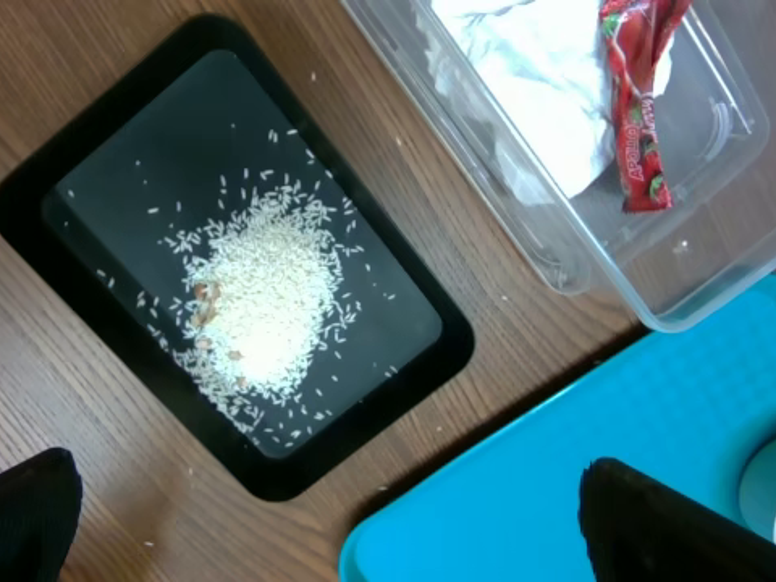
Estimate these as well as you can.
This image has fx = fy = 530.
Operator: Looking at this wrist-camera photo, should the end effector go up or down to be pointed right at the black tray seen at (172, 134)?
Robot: up
